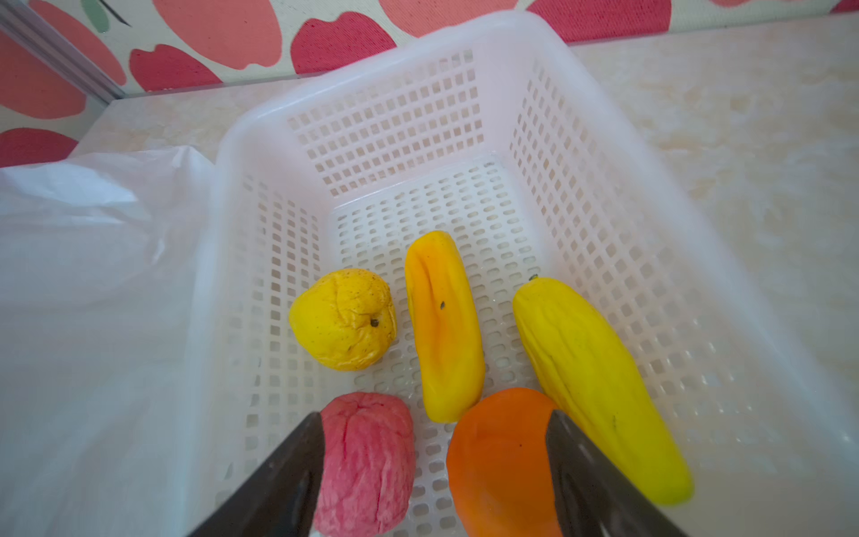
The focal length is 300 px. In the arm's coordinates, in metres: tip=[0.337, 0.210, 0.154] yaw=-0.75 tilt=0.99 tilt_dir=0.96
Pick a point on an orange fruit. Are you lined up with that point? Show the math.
Orange fruit: pixel (497, 461)
Spot straight below the gripper: (459, 430)
Gap right in the image ≈ 0.018 m
Gap up in the image ≈ -0.012 m
Image right, in the arm's axes = (cos(yaw), sin(yaw)) = (cos(-0.75), sin(-0.75)) = (0.732, -0.682)
Image up, in the arm's axes = (-sin(yaw), cos(yaw)) = (0.682, 0.732)
Move = gap right × image right + gap up × image up = 0.018 × (0.732, -0.682) + (-0.012) × (0.682, 0.732) = (0.005, -0.021) m
Goal = tip + move = (0.337, 0.210) + (0.005, -0.021) = (0.342, 0.189) m
Length of the move = √(0.005² + (-0.021)²) = 0.022 m
Lined up (within 0.02 m)? 0.022 ≥ 0.02, so no
